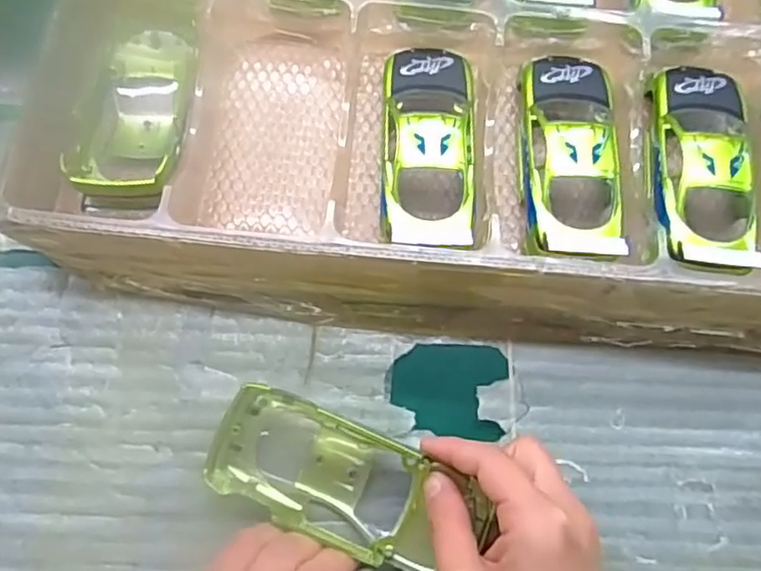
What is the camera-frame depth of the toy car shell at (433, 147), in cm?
34.6
